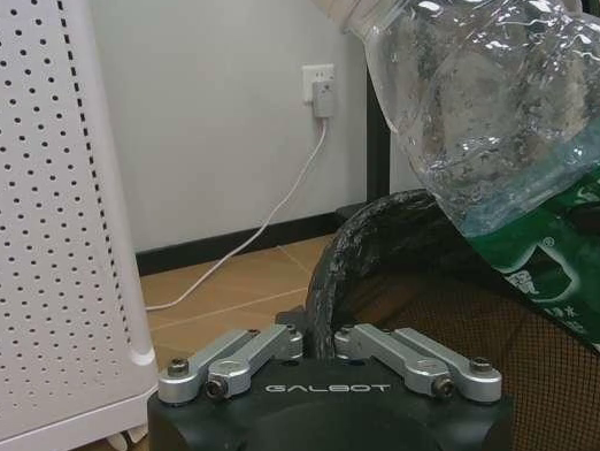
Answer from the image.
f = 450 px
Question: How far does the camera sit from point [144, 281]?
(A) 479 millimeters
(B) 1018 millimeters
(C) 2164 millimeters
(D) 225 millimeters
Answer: B

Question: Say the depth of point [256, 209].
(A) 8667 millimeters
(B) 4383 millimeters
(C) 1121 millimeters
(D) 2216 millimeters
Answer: C

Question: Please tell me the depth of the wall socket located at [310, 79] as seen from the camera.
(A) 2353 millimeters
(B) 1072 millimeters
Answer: B

